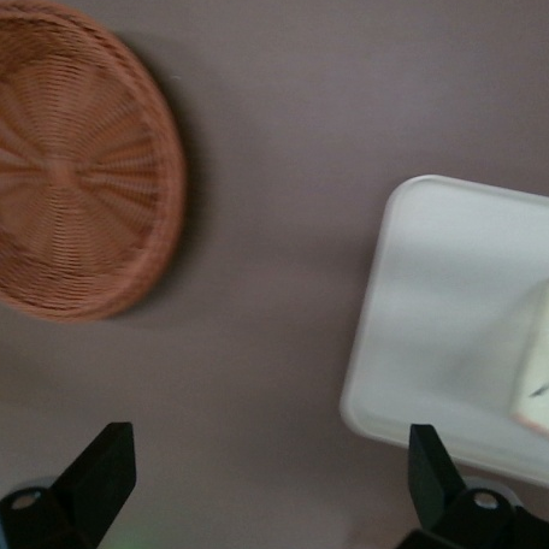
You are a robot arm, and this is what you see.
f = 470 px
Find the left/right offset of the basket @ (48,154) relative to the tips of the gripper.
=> left by 25 cm
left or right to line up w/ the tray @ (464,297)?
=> right
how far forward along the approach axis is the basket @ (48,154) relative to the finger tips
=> 33 cm
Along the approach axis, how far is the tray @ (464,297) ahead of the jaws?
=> 26 cm
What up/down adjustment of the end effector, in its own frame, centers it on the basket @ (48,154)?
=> up by 13 cm
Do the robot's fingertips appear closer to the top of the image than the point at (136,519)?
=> yes
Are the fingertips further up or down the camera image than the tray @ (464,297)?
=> down
